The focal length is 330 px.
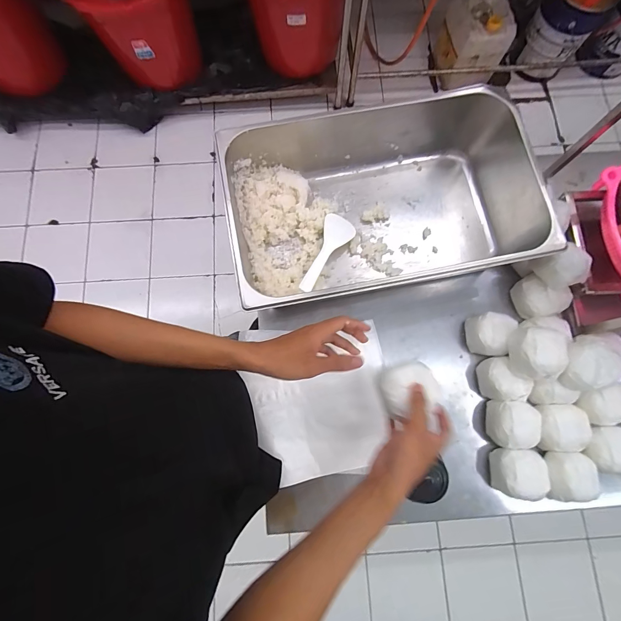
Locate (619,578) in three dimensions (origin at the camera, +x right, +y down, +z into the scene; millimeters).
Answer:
(1229, 1064, 1303)

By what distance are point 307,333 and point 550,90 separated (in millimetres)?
2281

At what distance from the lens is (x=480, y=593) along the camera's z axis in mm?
1281

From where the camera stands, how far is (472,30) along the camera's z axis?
1488 millimetres

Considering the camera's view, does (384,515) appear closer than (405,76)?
Yes

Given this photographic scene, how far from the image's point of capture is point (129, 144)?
1.698 meters

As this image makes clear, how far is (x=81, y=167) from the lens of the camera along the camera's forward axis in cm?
166.5

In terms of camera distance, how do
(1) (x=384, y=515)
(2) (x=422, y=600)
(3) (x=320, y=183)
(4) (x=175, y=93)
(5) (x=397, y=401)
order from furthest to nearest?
(4) (x=175, y=93)
(2) (x=422, y=600)
(3) (x=320, y=183)
(5) (x=397, y=401)
(1) (x=384, y=515)

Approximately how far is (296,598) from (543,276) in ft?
1.973

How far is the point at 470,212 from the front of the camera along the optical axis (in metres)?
0.682

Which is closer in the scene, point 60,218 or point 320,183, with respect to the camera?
point 320,183

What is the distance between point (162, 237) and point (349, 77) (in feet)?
3.958

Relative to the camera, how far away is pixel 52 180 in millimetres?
1666

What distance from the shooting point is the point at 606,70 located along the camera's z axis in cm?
168.8

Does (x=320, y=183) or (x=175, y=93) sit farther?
(x=175, y=93)

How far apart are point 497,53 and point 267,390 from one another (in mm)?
1890

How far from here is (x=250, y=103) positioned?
164.3 cm

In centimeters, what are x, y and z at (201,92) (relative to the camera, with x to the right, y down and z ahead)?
(-53.1, -105.8, 158.9)

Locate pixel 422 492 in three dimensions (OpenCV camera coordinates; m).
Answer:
(0.187, 0.303, 0.547)

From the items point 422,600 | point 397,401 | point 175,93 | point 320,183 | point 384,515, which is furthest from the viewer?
point 175,93

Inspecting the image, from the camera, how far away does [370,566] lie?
129.8 cm

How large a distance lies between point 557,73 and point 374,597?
2.639 meters

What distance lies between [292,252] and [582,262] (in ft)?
1.679
